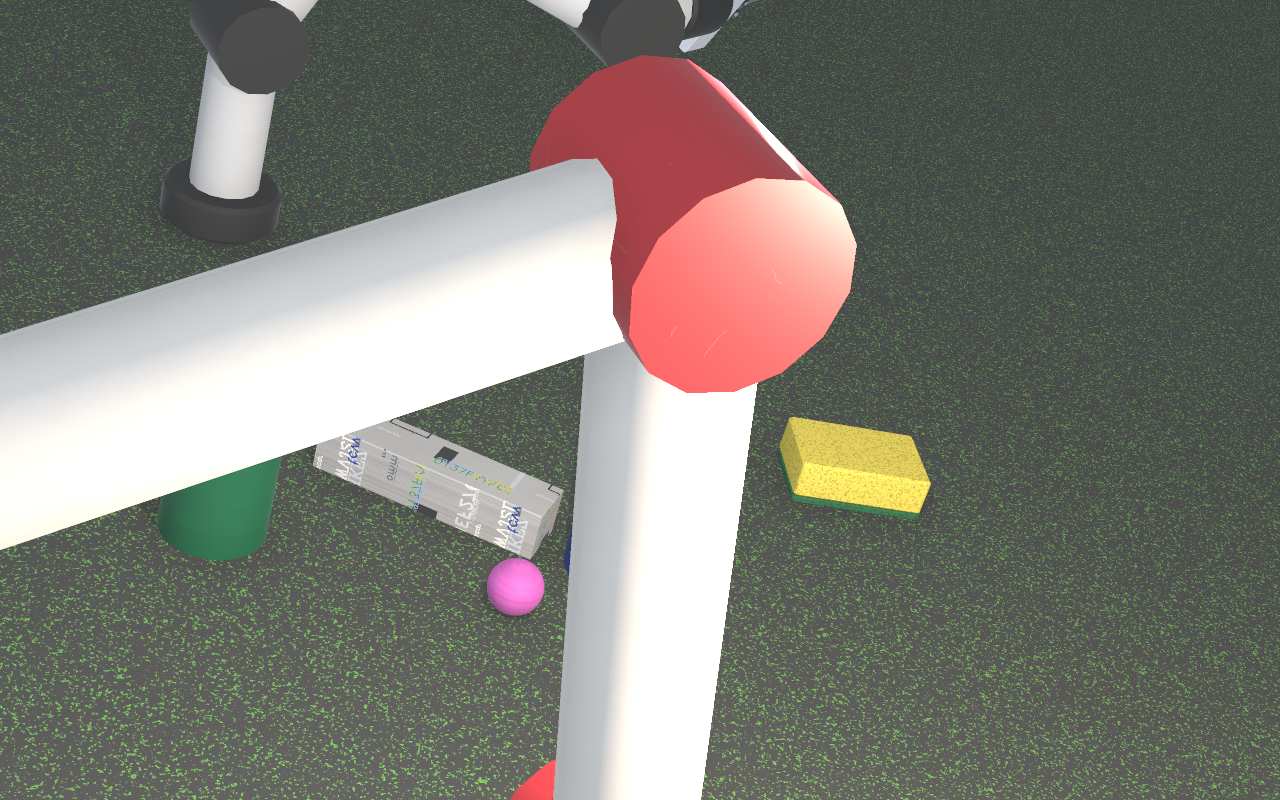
**Question:** Tell me how far into the scene the ball near (515, 586) sits, measured from the camera. [feet]
**Answer:** 4.3 ft

**Question:** Checking: how far is the sponge near (852, 468) from my camera right now? [feet]
**Answer:** 5.1 ft

**Question:** is the box near (445, 483) nearer to camera compared to the point at (145, 389)
(yes/no)
**Answer:** no

